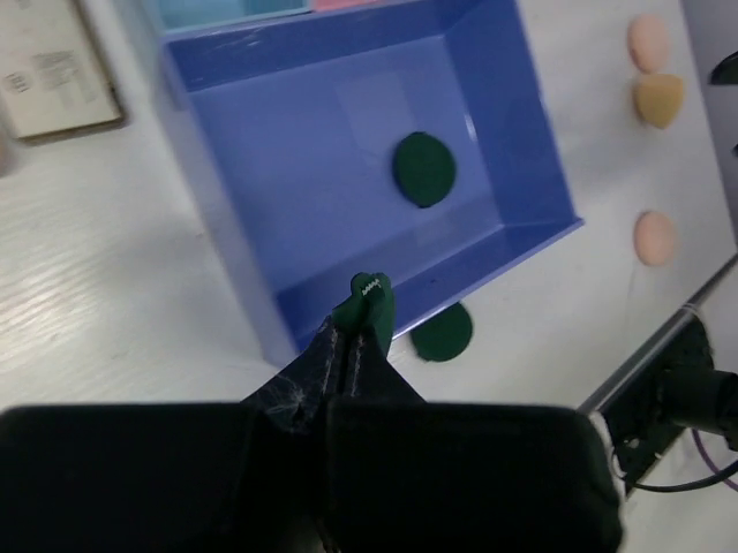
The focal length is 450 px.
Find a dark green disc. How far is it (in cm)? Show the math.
Pixel: (423, 166)
Endpoints: (399, 145), (448, 193)
Size in the image = √((448 − 399)² + (193 − 145)²) = 69 px
Physical size ≈ 5.1 cm
Distance = focal length × physical size / size in the image = 450 × 5.1 / 69 = 33.3 cm
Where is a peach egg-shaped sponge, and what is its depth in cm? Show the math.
Pixel: (654, 236)
Endpoints: (656, 212), (656, 266)
Size in the image = 266 − 212 = 54 px
Physical size ≈ 5.8 cm
Distance = focal length × physical size / size in the image = 450 × 5.8 / 54 = 48.3 cm
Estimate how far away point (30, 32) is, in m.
0.212
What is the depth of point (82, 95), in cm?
22.2
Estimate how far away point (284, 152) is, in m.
0.282
